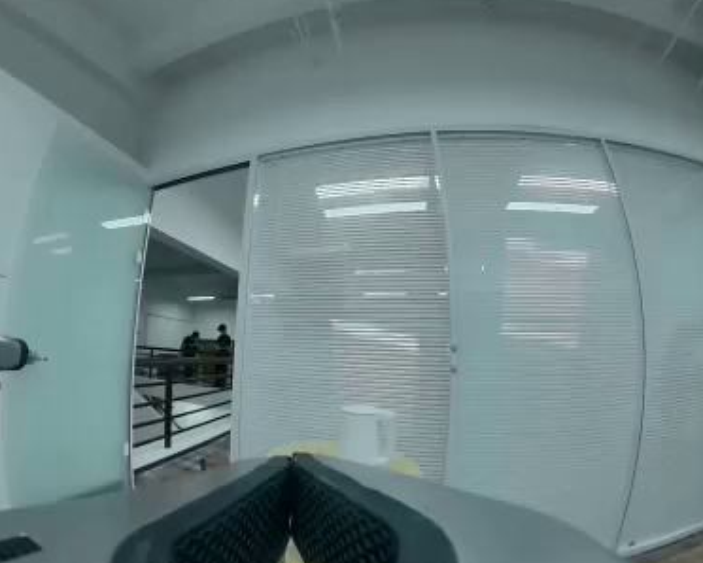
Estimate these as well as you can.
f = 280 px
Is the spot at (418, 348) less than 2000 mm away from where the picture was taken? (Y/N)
Y

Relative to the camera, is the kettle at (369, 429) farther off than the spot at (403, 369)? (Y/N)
N

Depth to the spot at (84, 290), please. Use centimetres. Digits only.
133.8

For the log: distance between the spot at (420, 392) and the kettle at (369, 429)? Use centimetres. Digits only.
56.6

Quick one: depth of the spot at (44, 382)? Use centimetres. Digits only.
99.1

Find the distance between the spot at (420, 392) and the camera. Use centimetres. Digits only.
137.0

